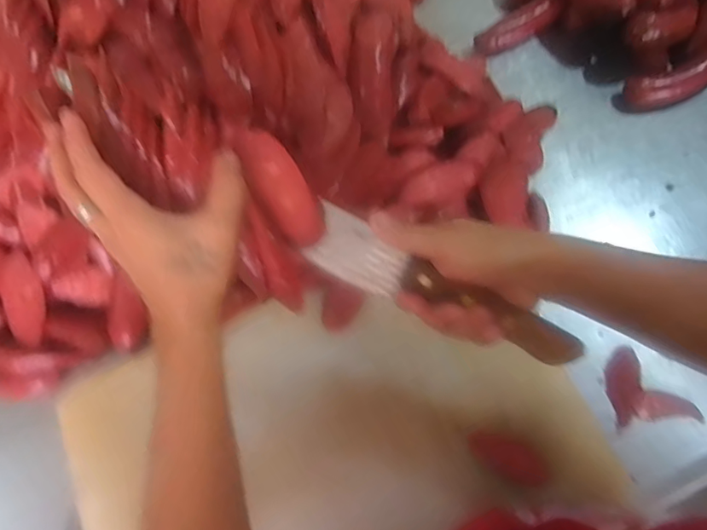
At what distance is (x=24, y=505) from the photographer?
2.861 ft

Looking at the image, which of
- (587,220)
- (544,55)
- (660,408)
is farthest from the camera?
(544,55)

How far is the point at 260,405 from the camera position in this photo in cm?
49.2

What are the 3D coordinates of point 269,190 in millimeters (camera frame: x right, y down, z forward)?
(-57, -50, 358)

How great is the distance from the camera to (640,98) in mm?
636

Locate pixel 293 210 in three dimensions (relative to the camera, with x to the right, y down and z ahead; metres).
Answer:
(-0.040, -0.037, 0.358)

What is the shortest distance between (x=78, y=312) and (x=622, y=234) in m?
0.582

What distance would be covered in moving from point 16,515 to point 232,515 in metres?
0.729

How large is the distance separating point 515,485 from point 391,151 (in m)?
0.329

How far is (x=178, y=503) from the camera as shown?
1.083 feet

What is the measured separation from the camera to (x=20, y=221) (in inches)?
19.30

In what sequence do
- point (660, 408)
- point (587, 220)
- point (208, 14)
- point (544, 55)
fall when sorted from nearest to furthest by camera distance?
1. point (208, 14)
2. point (660, 408)
3. point (587, 220)
4. point (544, 55)

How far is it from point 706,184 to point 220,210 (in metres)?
0.574

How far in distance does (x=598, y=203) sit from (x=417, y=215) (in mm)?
218

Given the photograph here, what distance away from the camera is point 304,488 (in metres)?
0.467

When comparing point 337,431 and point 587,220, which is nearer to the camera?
point 337,431

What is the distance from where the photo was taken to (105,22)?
1.513ft

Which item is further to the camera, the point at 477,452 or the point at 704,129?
the point at 704,129

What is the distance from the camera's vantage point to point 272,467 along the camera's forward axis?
0.472 m

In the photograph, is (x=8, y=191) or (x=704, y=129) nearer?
(x=8, y=191)

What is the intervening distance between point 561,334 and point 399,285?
11.3cm

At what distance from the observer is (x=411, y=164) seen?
1.748ft

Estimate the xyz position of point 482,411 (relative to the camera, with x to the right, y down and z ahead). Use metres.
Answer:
(0.116, 0.132, 0.476)
